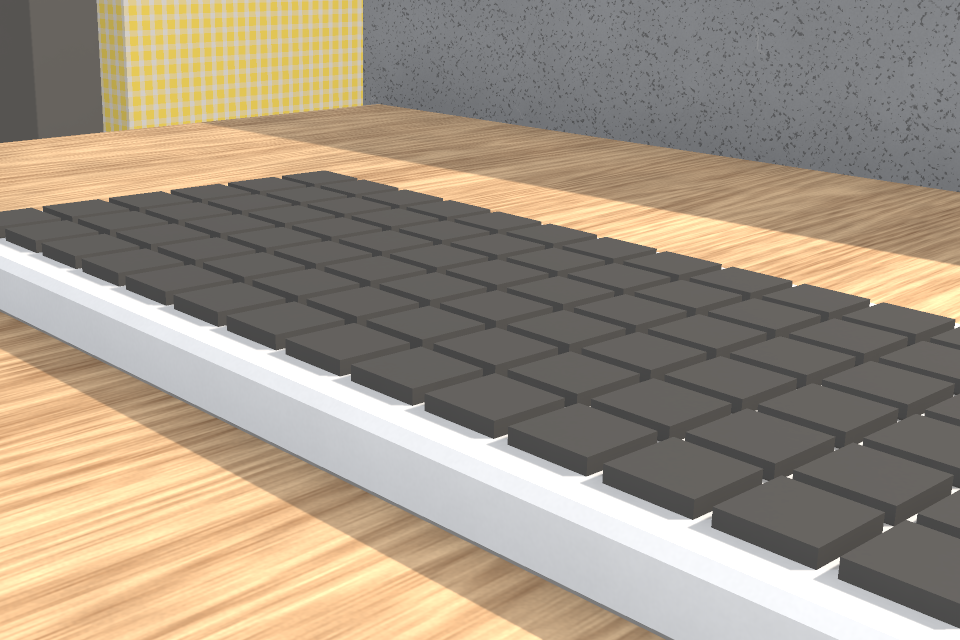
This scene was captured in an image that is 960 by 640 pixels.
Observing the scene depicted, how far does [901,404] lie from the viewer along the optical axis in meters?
0.213

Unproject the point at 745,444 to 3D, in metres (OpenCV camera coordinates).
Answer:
(0.039, 0.018, 0.194)

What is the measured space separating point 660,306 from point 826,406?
60 millimetres

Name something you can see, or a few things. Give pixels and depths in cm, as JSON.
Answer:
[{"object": "keyboard", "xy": [542, 393], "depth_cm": 21.3}]

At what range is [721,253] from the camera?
0.385 meters

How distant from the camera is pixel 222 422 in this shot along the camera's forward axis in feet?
0.797

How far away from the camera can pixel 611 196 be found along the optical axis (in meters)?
0.464

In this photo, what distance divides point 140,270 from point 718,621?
0.165 metres

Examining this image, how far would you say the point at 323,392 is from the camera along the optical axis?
21.9 cm

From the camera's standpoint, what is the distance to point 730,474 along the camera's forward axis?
183 mm

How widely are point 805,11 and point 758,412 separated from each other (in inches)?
13.80

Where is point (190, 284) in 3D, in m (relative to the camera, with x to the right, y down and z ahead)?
(-0.060, -0.007, 0.271)

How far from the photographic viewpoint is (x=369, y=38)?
27.02 inches

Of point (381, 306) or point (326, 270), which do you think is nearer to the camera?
point (381, 306)

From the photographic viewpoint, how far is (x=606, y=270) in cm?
29.2

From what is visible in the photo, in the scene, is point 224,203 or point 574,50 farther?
point 574,50

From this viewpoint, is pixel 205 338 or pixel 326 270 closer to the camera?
pixel 205 338

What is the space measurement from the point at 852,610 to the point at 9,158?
0.428m
